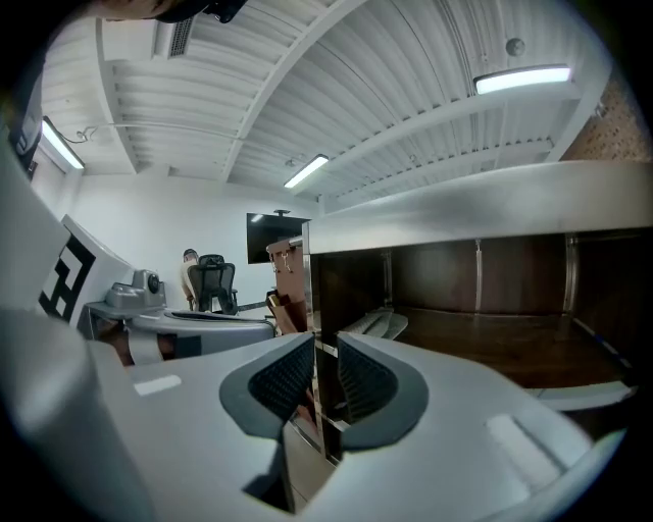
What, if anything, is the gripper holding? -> The gripper isn't holding anything.
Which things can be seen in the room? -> Office chair, wall-mounted screen, ceiling lights, desk, open cabinet
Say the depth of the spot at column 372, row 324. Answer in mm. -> ~375 mm
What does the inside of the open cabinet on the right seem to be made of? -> Dark brown wood
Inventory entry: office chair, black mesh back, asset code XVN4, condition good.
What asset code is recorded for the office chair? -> The recorded asset code is XVN4.
